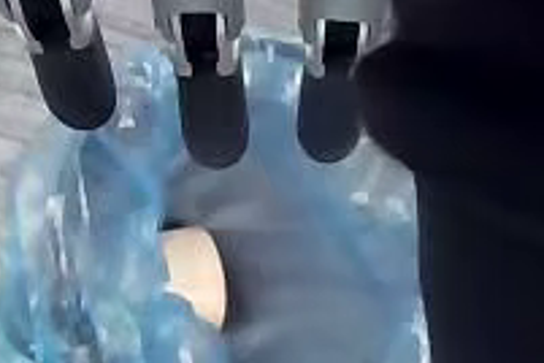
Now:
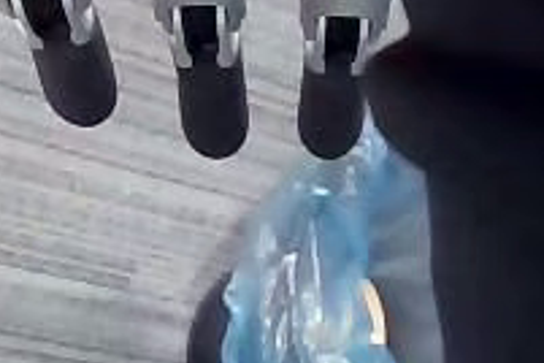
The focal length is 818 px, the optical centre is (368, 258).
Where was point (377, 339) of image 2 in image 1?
[177, 291]
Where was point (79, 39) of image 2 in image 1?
on the gripper
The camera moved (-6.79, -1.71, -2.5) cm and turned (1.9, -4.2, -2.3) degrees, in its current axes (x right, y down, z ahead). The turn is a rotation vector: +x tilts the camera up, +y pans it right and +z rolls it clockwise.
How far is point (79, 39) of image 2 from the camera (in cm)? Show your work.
Same point in image 1: it moves with the camera, so can't triangulate
Depth ≈ 15.6 cm
